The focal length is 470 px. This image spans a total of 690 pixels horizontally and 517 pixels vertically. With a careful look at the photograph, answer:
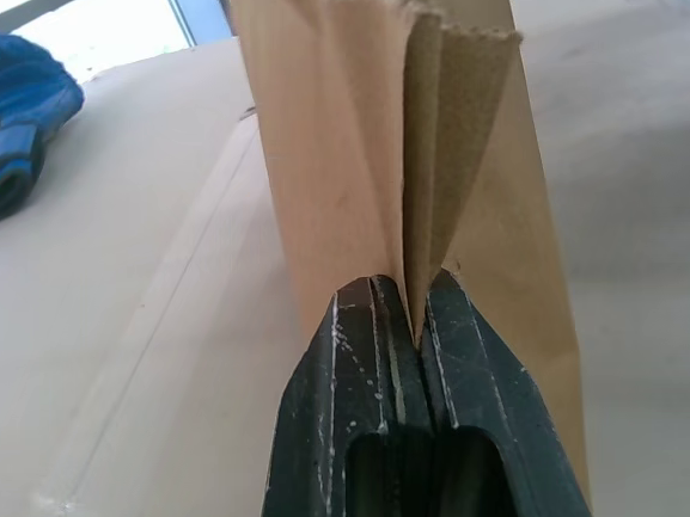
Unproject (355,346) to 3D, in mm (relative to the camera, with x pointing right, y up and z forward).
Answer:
(1, -12, 65)

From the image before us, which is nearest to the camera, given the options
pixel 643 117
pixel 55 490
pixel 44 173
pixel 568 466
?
pixel 568 466

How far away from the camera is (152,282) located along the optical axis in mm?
298

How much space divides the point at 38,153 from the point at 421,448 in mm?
552

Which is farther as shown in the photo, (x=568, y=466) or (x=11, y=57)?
(x=11, y=57)

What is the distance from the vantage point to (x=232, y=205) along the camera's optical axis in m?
0.339

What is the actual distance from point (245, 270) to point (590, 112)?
240mm

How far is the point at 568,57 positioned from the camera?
0.366 metres

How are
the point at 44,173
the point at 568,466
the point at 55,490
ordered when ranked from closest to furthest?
the point at 568,466 < the point at 55,490 < the point at 44,173

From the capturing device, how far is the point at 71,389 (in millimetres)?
248

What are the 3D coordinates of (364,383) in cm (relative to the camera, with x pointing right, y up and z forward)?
(0.2, -1.6, 6.0)

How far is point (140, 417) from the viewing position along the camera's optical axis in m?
0.223

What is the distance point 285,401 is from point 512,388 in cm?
2.9

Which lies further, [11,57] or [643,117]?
[11,57]

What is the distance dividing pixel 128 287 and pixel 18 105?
1.255 ft

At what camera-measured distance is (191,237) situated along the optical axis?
32.4 centimetres

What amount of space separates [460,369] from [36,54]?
0.692 meters

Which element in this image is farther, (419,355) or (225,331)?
(225,331)

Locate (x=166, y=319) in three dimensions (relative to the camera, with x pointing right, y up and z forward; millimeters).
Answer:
(-101, -35, 269)

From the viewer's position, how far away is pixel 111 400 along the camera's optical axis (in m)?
0.235

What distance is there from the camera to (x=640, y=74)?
320 millimetres

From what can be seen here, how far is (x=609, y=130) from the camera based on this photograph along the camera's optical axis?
283 mm

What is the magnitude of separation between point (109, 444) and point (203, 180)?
0.220m
